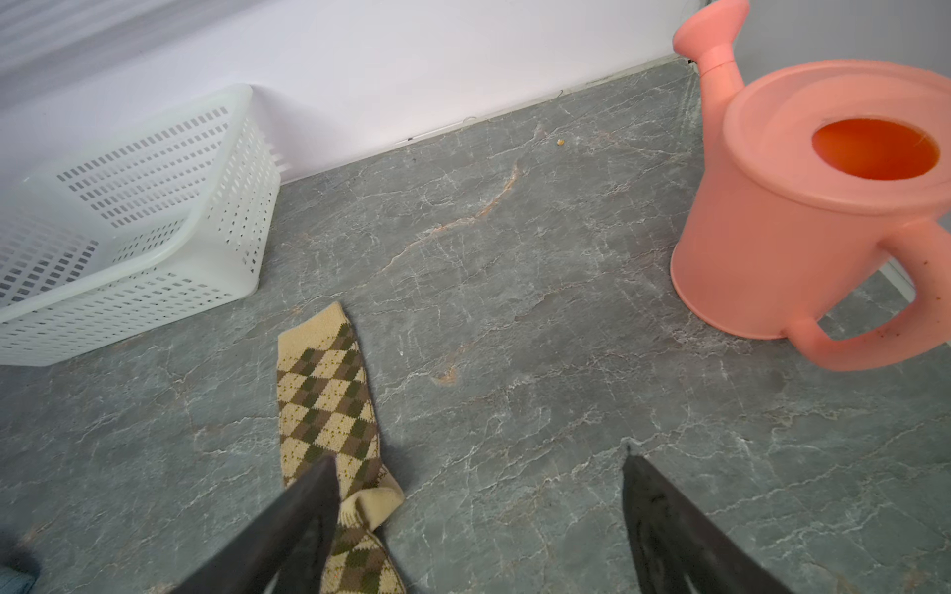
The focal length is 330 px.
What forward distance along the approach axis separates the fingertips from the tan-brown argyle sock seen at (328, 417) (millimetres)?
Close to 129 millimetres.
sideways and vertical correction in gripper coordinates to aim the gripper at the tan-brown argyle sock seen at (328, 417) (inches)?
You'd move 4.7 inches to the left and 4.5 inches down.
